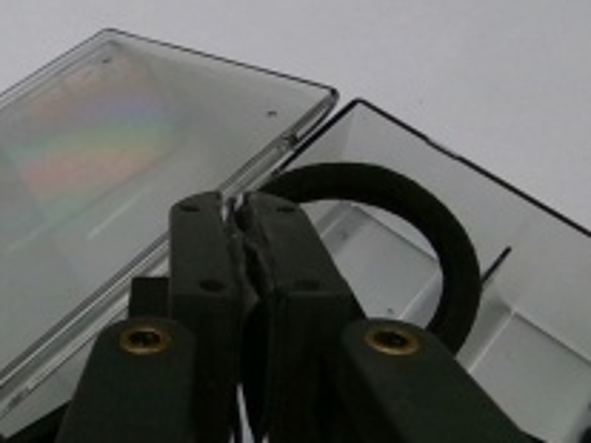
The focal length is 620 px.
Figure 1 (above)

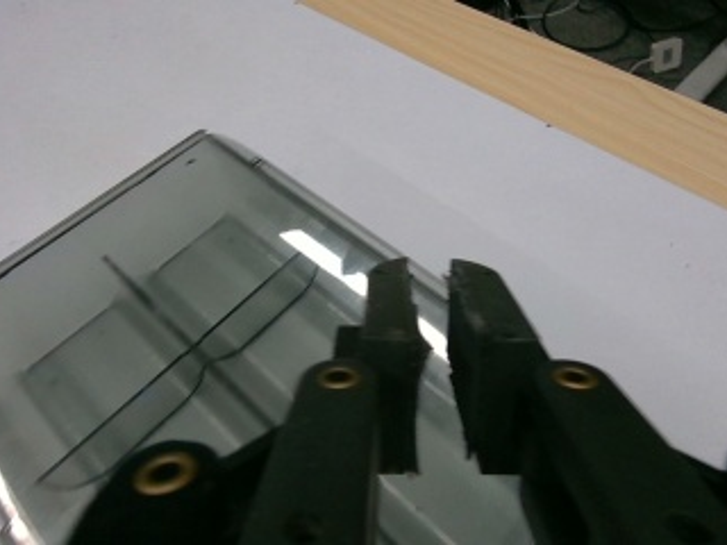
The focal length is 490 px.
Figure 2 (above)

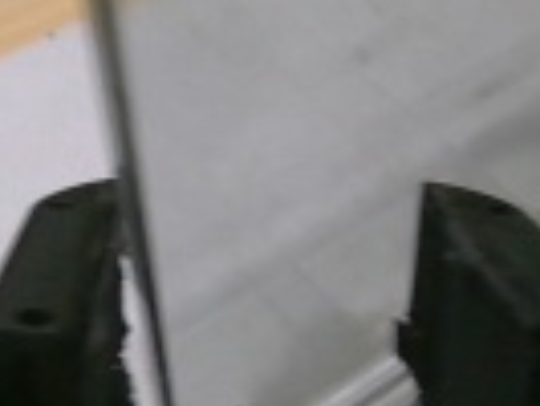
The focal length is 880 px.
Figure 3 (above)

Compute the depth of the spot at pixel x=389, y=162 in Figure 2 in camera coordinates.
~253 mm
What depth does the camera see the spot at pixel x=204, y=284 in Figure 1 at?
~85 mm
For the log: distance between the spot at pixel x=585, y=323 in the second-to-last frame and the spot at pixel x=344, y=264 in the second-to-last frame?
~104 mm
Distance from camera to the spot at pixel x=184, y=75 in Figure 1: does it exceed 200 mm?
Yes
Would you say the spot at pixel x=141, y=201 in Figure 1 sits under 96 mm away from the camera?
No
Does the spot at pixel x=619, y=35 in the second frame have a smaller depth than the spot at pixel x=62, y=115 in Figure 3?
No
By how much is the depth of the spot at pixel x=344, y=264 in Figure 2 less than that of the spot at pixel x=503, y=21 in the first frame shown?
90 mm
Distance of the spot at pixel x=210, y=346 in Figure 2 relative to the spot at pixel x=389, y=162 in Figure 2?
~125 mm
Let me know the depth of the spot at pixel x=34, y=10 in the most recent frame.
~390 mm
